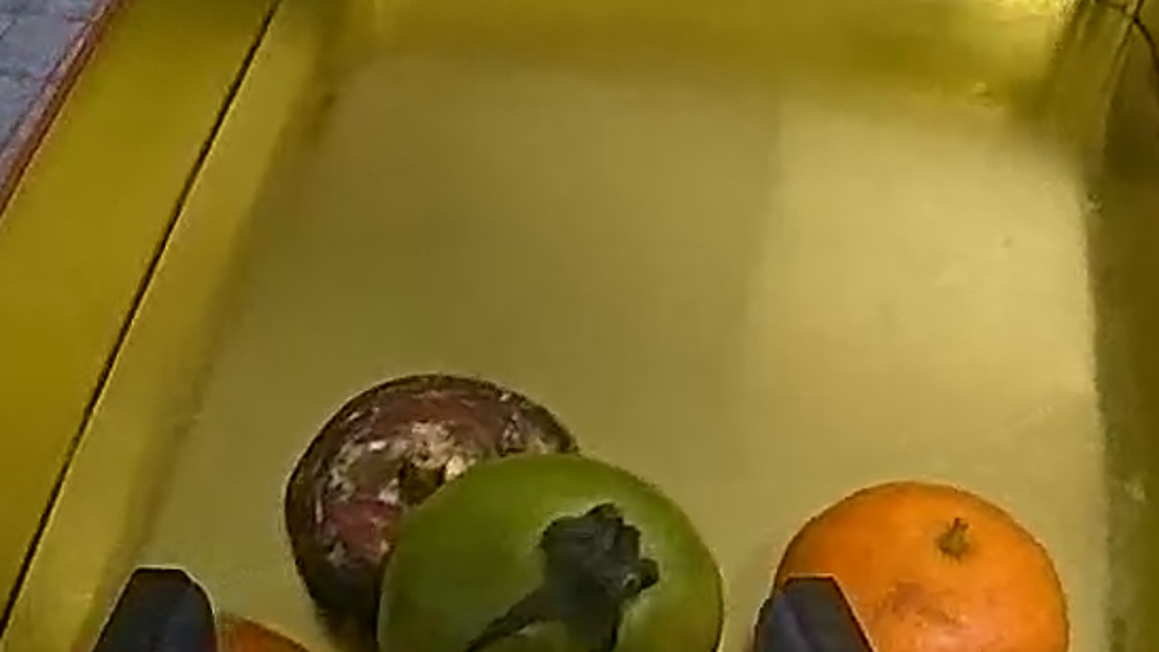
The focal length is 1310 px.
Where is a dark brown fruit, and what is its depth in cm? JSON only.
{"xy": [406, 438], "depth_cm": 16.2}
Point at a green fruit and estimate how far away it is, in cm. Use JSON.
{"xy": [548, 602], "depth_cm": 12.3}
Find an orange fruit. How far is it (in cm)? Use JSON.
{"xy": [949, 582], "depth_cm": 14.3}
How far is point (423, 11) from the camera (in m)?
0.248
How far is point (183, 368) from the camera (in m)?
0.201
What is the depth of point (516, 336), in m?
0.204
